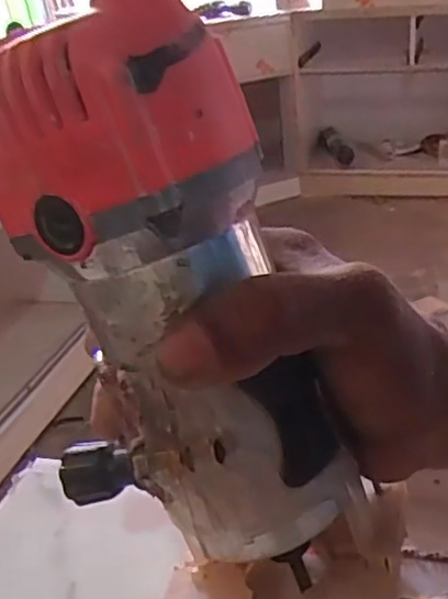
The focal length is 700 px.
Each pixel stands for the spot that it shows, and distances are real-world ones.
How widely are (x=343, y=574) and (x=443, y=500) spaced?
8.1cm

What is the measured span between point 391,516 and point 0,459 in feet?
5.090

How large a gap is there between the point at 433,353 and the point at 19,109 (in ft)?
0.464

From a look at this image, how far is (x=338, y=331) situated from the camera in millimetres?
205

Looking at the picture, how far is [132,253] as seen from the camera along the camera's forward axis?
20.1 cm

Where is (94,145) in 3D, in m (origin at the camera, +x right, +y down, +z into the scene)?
(-0.033, -0.039, 0.190)

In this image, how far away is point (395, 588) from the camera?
0.234 m

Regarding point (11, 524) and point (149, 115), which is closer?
point (149, 115)

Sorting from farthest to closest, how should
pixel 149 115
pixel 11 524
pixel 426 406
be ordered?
pixel 11 524 > pixel 426 406 > pixel 149 115

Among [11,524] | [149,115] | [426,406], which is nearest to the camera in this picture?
[149,115]

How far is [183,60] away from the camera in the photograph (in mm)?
194

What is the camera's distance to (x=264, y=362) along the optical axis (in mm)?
199

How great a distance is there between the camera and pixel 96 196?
192mm

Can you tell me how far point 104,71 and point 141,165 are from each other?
0.077 feet

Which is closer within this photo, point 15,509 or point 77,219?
point 77,219

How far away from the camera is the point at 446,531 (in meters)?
0.290

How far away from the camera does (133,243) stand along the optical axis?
198mm

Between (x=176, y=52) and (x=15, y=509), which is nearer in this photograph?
(x=176, y=52)

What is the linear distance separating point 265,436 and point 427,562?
0.364 ft

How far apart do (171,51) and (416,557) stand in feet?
0.694

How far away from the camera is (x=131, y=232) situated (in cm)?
19.6

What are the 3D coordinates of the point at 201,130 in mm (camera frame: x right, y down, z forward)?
(-6, -45, 197)

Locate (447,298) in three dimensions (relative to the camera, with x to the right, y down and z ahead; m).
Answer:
(0.780, -0.004, 2.412)
